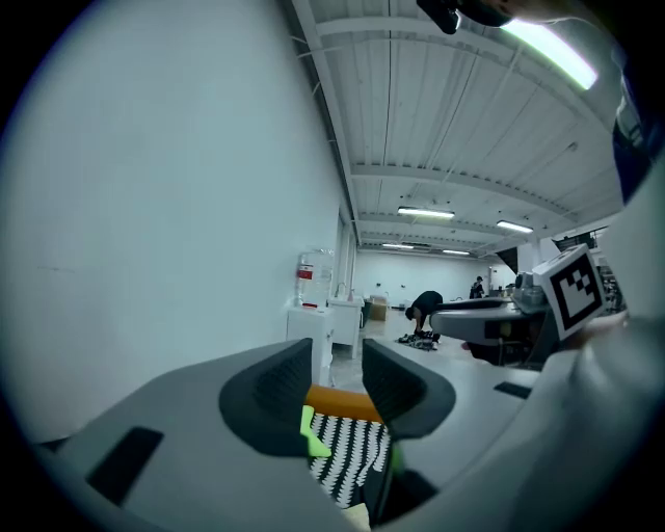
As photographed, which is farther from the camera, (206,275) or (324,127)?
(324,127)

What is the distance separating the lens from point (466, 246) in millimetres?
3934

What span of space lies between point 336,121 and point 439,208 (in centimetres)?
302.6

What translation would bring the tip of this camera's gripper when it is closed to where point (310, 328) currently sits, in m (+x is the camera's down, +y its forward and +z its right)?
(0.389, 0.912, -0.179)

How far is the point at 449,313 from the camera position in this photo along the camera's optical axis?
13.7 centimetres

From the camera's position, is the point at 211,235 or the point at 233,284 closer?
the point at 211,235

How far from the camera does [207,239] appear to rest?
444 mm

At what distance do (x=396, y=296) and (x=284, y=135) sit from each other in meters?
4.539

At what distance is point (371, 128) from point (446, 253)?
4210mm

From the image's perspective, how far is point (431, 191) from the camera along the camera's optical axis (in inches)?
103.08

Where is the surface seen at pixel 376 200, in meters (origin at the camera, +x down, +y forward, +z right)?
(-1.439, 3.292, 0.925)

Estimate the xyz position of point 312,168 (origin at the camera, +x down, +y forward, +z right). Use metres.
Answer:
(-0.860, 1.275, -0.205)

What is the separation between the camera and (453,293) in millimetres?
4062

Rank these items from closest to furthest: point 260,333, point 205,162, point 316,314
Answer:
point 205,162
point 260,333
point 316,314

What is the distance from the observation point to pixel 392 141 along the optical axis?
1.695 metres

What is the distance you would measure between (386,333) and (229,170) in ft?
12.507

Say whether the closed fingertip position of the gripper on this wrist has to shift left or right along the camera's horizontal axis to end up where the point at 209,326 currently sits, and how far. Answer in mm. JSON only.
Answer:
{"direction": "left", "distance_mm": 461}

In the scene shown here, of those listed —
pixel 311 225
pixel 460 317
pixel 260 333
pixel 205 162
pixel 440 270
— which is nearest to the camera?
pixel 460 317

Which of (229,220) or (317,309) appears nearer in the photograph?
(229,220)

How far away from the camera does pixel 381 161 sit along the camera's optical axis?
6.955 feet

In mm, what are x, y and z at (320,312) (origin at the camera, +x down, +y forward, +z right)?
(335, 1066, -102)

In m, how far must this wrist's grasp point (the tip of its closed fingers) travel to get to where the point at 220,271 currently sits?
0.593

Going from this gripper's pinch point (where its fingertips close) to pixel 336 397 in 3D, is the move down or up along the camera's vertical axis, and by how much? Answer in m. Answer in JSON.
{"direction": "down", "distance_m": 0.564}

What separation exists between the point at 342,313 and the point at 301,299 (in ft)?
3.823

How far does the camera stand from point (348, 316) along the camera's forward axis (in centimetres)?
212.7

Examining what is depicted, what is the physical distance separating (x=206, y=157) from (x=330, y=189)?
5.703ft

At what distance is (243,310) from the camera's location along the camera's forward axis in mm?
638
